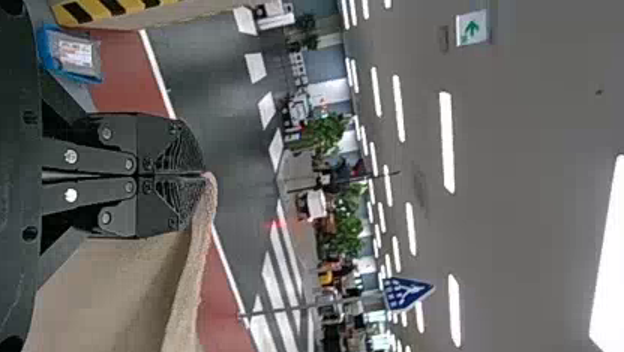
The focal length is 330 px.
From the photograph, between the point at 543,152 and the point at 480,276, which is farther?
the point at 480,276

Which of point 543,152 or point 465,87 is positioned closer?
point 543,152

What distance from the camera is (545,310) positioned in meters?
2.623

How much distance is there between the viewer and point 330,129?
30.797 ft

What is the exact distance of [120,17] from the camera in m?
1.771

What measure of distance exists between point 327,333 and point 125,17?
27.012ft

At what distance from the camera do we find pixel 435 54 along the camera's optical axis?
386.6 cm

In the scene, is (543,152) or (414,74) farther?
(414,74)

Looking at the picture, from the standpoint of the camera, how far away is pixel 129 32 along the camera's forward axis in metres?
2.365

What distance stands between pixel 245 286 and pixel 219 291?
740 millimetres

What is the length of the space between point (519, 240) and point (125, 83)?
3.339 m

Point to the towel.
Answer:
[122,289]

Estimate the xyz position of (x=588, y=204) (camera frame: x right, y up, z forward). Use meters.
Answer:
(1.651, -0.171, 1.909)

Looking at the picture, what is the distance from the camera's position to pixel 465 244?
13.364ft

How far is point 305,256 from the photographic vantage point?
26.724 feet

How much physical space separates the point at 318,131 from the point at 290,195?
8.251 ft

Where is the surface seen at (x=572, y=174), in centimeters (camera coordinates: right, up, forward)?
(162.1, 0.9, 199.4)

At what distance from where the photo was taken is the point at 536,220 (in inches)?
97.43
